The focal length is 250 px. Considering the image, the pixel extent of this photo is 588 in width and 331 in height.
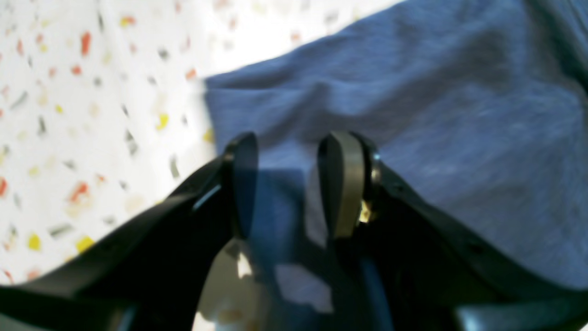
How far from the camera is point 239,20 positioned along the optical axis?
0.161 meters

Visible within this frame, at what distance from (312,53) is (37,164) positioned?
18.5cm

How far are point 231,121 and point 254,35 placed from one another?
67mm

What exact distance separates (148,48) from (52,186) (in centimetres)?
10.5

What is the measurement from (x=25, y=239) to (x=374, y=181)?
0.202m

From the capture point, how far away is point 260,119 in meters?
0.126

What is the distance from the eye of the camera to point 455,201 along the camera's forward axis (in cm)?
10.7

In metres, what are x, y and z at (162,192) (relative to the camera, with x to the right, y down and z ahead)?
(-0.078, 0.014, 0.142)

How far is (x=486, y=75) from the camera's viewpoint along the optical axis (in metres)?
0.119

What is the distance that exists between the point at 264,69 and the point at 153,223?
0.096 m

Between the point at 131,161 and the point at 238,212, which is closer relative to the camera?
the point at 238,212

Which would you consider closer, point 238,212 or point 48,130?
point 238,212

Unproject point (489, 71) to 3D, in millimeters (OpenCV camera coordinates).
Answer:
(92, -47, 119)

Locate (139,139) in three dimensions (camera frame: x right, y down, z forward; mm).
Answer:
(-97, -17, 151)

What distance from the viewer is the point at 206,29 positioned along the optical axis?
0.534 ft

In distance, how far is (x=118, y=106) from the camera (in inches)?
6.23

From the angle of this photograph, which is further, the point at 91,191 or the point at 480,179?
the point at 91,191

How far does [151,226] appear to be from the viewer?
0.203 feet

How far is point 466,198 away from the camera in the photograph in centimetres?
10.7

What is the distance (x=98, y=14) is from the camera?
0.176 meters
